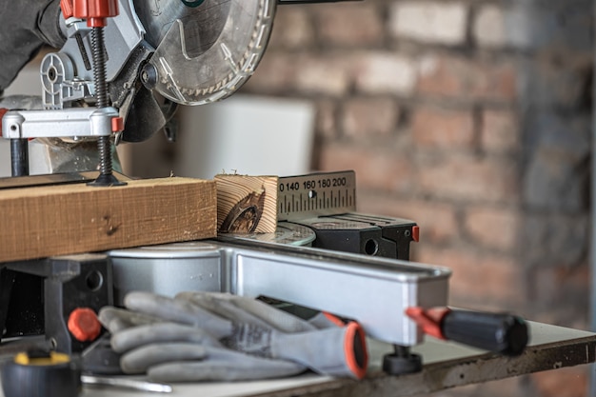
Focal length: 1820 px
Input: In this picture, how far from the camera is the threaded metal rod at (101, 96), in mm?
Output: 1781 millimetres
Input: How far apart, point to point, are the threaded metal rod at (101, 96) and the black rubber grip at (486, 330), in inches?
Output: 18.8 inches
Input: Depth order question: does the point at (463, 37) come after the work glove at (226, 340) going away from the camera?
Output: yep
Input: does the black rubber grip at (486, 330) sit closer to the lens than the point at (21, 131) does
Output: yep
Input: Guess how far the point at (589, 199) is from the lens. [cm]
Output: 267.4 centimetres
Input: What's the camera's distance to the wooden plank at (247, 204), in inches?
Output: 72.5 inches
